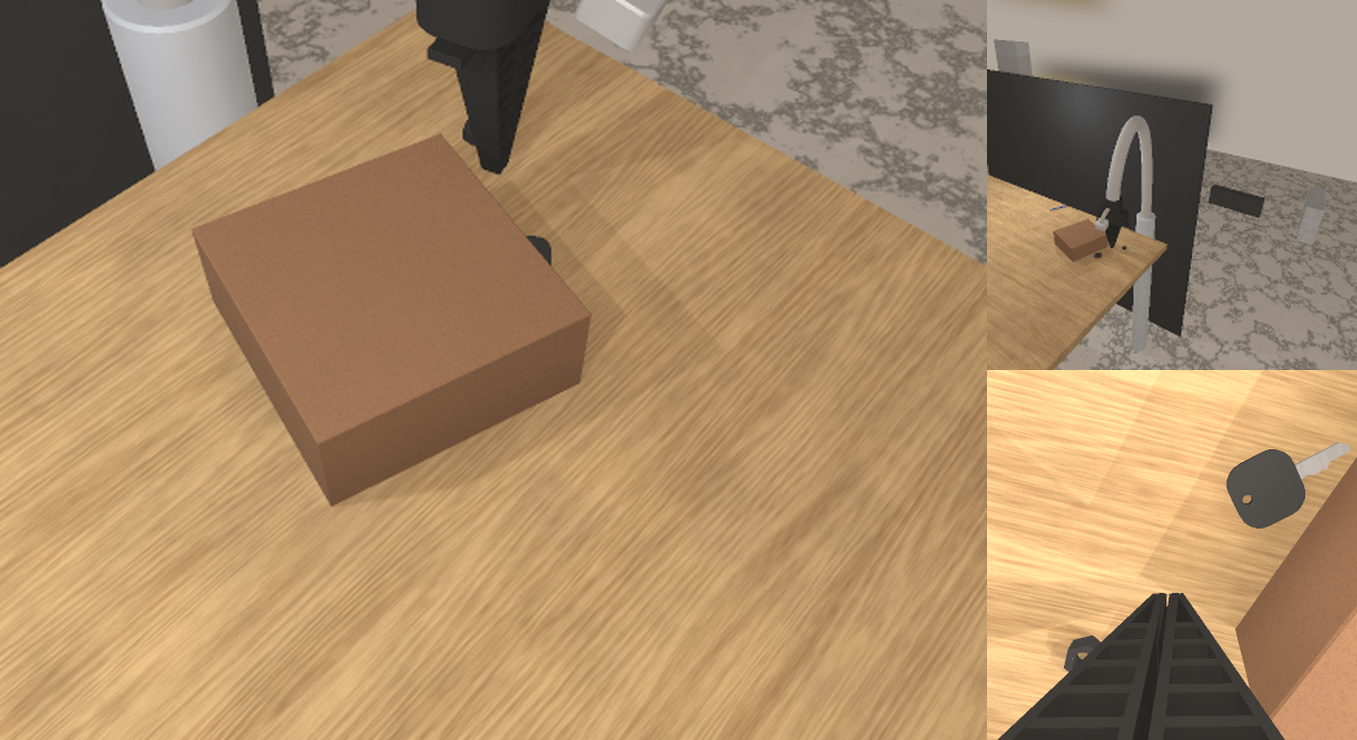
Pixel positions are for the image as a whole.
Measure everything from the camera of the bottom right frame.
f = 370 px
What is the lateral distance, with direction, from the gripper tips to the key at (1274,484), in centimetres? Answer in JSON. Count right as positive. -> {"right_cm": 4.2}
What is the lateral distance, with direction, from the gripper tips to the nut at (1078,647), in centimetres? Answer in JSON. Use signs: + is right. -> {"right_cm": -4.0}
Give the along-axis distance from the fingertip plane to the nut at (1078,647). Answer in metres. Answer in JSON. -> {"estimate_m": 0.011}
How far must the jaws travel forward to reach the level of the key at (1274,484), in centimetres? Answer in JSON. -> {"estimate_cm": 1.8}
